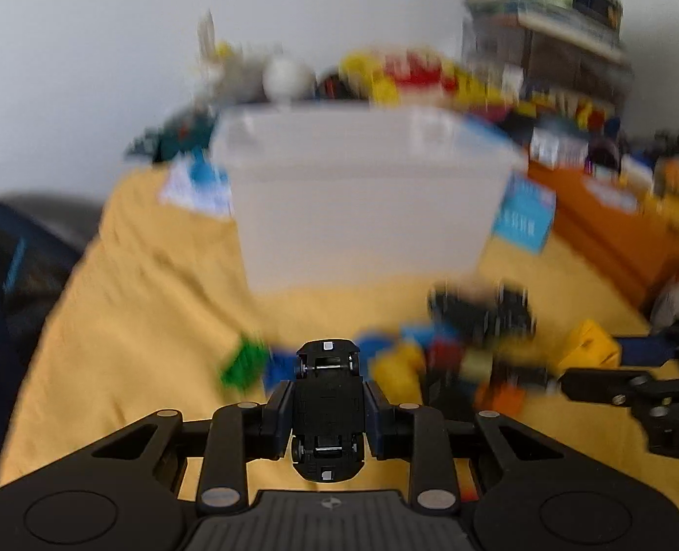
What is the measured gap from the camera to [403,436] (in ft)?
0.320

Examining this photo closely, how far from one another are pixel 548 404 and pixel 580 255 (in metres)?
0.288

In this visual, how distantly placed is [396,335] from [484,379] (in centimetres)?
8.3

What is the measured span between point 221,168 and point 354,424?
7.53 inches

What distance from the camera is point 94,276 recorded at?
0.309 meters

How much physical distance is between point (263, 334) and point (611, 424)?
12.01 inches

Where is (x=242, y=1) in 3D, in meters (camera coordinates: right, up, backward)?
(-0.180, 0.543, -0.547)

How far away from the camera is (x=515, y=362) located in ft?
0.865

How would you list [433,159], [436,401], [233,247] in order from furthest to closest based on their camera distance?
[233,247] → [433,159] → [436,401]

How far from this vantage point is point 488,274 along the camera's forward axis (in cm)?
37.8

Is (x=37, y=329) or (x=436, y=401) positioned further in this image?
(x=37, y=329)

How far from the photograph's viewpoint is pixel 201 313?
290mm

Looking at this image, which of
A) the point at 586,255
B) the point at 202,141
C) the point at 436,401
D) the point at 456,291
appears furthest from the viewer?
the point at 202,141

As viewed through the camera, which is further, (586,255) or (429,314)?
(586,255)

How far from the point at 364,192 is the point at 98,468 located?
0.256 meters

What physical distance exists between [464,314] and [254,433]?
22.3 cm

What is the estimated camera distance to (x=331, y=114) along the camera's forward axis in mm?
391

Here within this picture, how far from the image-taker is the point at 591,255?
0.416 meters

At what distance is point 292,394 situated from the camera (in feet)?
0.430

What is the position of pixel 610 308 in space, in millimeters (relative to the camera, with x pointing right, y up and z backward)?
(316, -31, -338)

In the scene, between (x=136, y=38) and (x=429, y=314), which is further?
(x=136, y=38)

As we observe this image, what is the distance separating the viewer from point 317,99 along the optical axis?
0.600 m

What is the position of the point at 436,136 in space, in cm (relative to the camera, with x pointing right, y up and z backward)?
(12.1, 17.5, -42.1)
